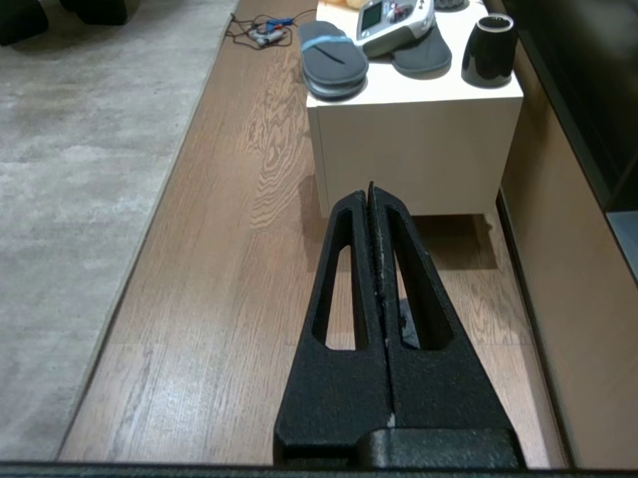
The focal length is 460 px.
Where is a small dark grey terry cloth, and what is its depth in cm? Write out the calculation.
Position in the image: (333, 60)
Opposite edges: (301, 62), (366, 57)
Size in pixels = √((366 - 301)² + (62 - 57)²) = 65 px
Actual size ≈ 12.1 cm
Depth = focal length · actual size / size in pixels = 460 · 12.1 / 65 = 85.6 cm
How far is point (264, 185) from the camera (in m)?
1.278
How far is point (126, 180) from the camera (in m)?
1.329
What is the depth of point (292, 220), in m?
1.177
